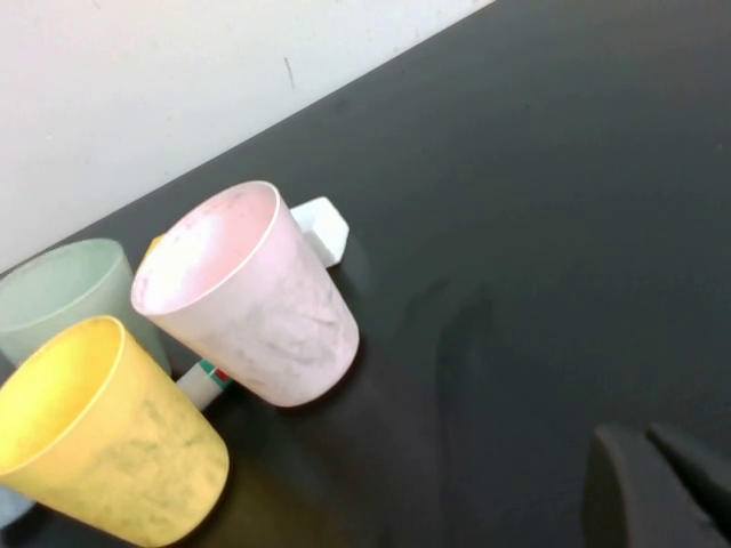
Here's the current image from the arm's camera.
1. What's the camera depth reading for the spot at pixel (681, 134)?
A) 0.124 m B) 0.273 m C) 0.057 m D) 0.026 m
B) 0.273 m
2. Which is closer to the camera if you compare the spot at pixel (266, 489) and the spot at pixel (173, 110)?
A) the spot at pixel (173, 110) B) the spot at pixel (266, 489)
B) the spot at pixel (266, 489)
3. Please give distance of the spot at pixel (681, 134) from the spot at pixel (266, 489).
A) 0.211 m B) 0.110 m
A) 0.211 m
